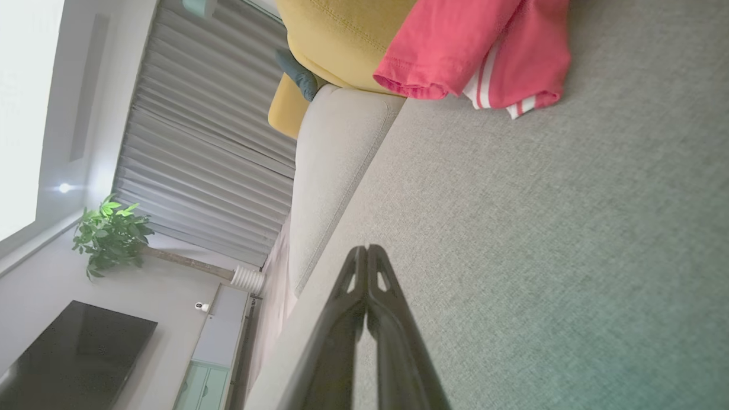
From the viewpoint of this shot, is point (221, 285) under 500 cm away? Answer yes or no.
Yes.
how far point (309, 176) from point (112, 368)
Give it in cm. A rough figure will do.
~250 cm.
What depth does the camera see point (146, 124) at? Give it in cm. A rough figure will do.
~340 cm.
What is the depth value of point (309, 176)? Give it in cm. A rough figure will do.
~97 cm.
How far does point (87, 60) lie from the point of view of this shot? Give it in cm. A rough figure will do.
~280 cm.
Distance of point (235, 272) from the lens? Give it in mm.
~3489 mm.
